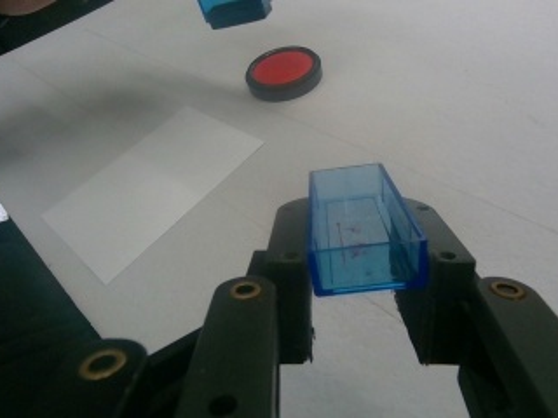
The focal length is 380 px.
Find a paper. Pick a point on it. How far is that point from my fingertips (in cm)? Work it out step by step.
Where the fingertips would meet: pixel (348, 237), depth ≈ 11.2 cm
Paper: pixel (114, 215), depth ≈ 27.6 cm
Ahead = object depth - fingertip depth = 27.6 - 11.2 = 16.4 cm
Right of the fingertips ≈ -15.8 cm
Down from the fingertips ≈ -0.4 cm
Distance = √(ahead² + right² + down²) = √(16.4² + (-15.8)² + (-0.4)²) = 22.8 cm
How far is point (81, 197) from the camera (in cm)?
29.5
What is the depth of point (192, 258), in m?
0.240
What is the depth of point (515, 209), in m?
0.220
